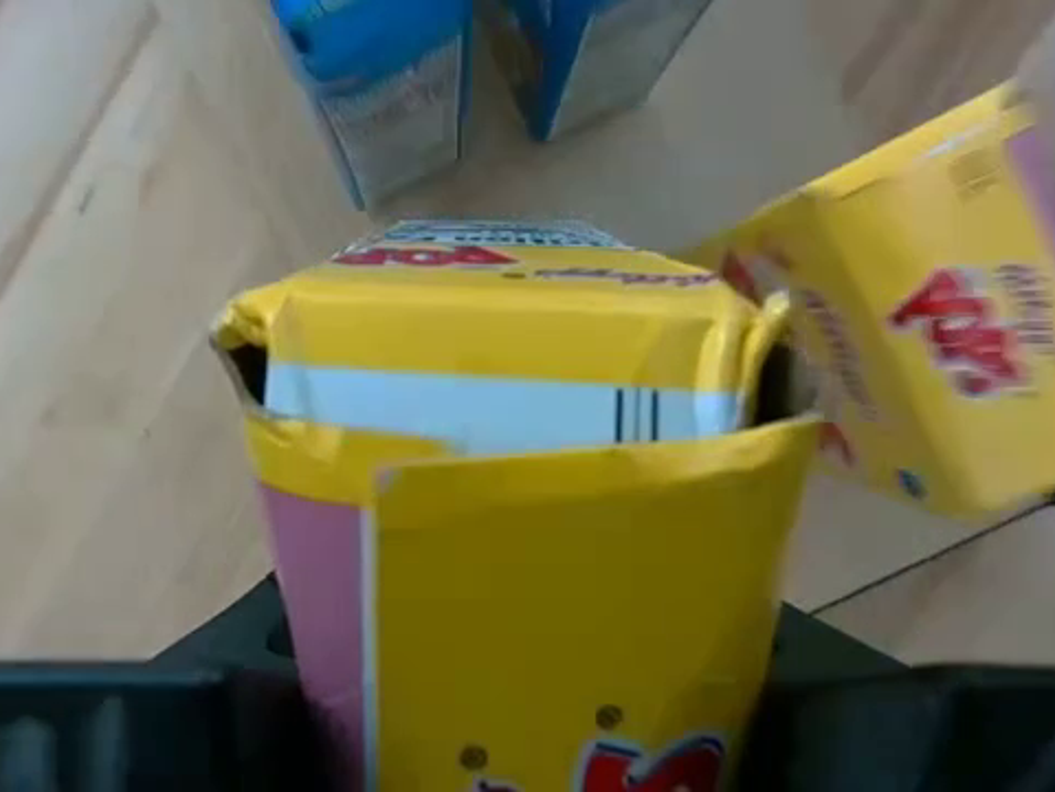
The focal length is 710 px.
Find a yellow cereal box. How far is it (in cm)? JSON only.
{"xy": [926, 251], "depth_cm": 14.7}
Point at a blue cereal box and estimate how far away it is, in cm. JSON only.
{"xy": [379, 51], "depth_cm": 14.4}
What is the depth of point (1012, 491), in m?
0.148
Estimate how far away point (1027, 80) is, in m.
0.288
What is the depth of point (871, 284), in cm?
15.2
